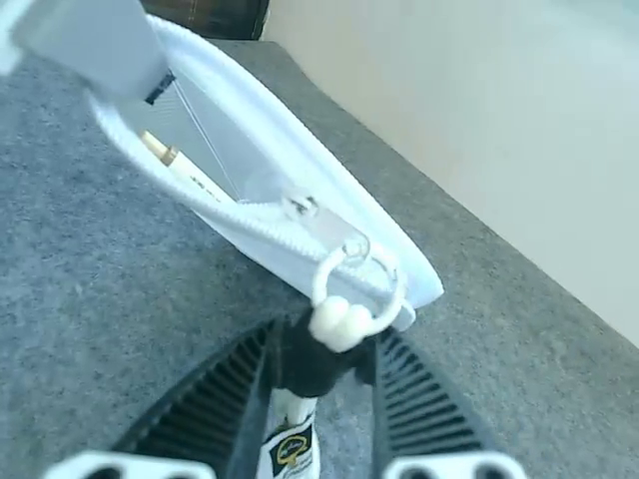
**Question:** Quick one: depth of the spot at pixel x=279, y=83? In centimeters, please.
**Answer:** About 58.8 centimeters from the camera.

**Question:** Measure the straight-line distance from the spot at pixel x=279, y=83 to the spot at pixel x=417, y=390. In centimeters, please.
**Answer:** About 55.4 centimeters.

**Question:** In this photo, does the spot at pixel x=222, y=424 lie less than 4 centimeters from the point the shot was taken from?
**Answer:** no

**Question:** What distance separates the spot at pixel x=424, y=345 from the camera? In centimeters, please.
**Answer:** Around 31.8 centimeters.

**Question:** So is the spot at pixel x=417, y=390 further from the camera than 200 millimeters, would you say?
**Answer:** no

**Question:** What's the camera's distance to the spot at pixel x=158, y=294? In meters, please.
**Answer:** Maybe 0.275 meters.

